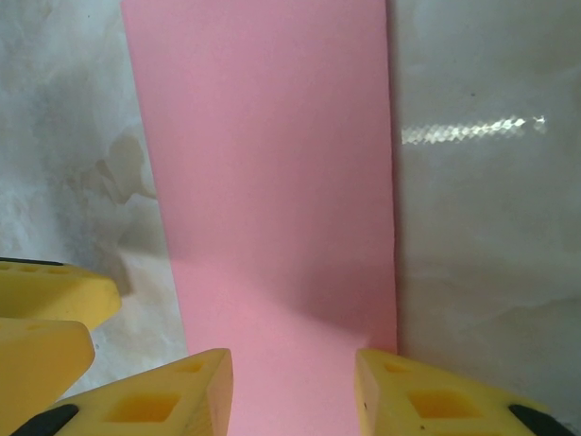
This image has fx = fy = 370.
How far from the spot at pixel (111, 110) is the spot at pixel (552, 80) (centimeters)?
14.5 cm
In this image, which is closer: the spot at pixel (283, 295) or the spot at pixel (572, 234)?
The spot at pixel (572, 234)
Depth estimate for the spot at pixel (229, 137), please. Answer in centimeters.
11.3 cm
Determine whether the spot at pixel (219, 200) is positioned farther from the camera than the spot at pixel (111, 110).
Nope
